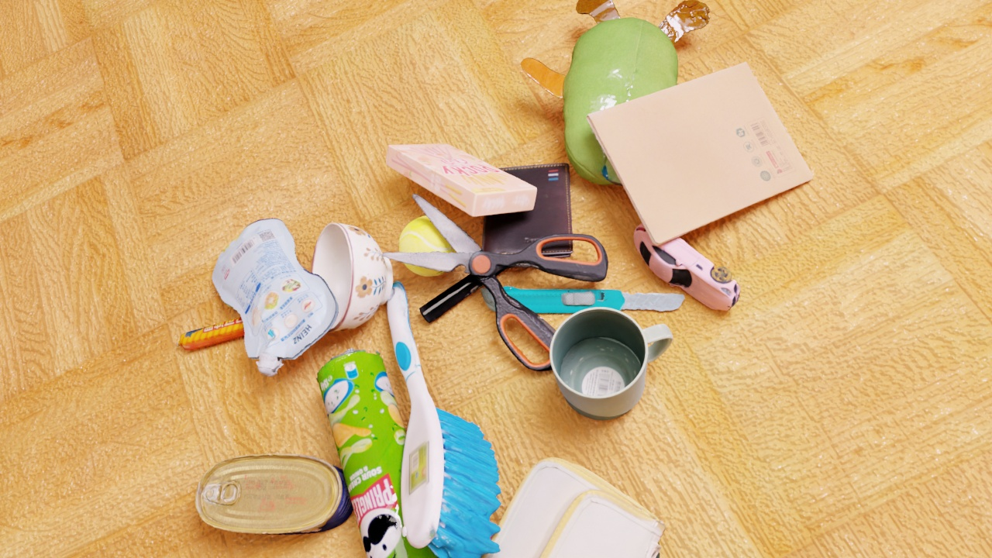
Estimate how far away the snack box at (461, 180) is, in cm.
75.5
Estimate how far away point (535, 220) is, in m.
0.76
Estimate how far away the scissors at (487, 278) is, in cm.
71.9
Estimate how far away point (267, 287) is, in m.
0.74
